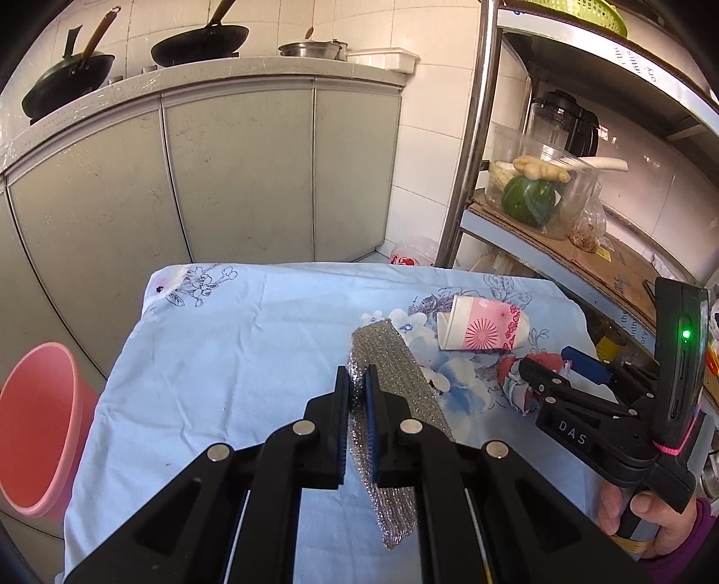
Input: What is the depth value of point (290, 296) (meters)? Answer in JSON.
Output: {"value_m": 0.278}
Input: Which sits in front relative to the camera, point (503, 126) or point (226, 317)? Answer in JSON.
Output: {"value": "point (226, 317)"}
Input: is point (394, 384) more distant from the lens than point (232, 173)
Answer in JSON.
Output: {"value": false}
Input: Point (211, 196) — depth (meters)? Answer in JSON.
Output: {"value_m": 0.558}
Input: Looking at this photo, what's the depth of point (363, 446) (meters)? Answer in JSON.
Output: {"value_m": 0.123}
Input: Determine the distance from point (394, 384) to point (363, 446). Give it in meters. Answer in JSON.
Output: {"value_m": 0.038}
